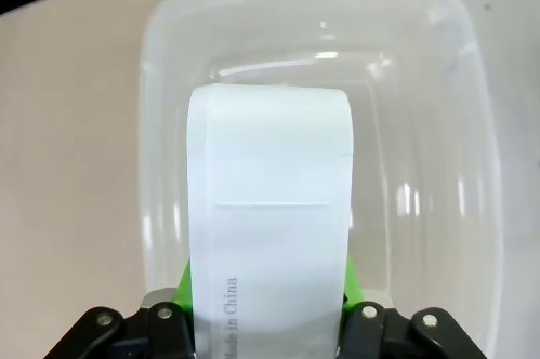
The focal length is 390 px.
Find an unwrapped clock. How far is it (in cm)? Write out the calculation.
Location: (268, 187)
Endpoints: (189, 242), (347, 242)
Apparent size = 347 - 189 = 158 px
Actual size ≈ 4.2 cm
Depth = focal length × actual size / apparent size = 390 × 4.2 / 158 = 10.4 cm
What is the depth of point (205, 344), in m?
0.104
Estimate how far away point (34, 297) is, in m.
0.325
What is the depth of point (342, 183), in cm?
10.0
